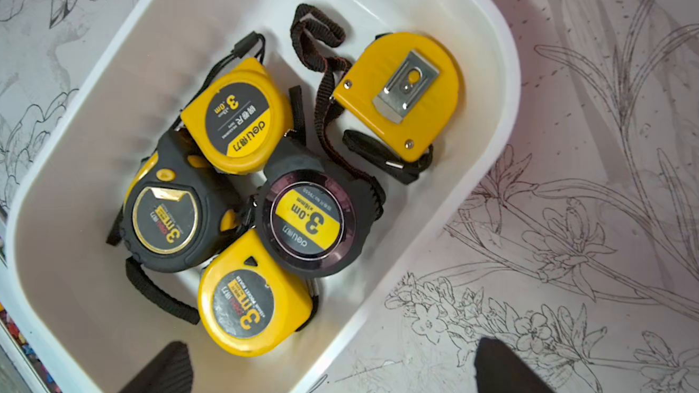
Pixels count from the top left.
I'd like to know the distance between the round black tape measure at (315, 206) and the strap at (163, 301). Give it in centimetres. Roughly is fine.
roughly 12 centimetres
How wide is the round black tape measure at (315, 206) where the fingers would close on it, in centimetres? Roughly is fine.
roughly 6 centimetres
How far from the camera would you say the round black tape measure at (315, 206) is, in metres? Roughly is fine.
roughly 0.19 metres
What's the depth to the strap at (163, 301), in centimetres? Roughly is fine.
roughly 23 centimetres
